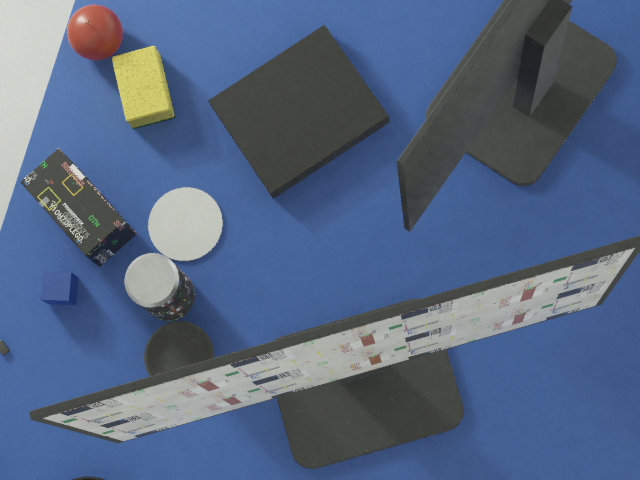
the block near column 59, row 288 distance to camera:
1.8 m
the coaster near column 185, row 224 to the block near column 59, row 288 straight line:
0.2 m
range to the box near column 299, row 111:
1.8 m
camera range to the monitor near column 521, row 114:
1.8 m
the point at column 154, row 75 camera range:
1.8 m
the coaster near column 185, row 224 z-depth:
1.8 m
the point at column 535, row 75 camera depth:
1.6 m
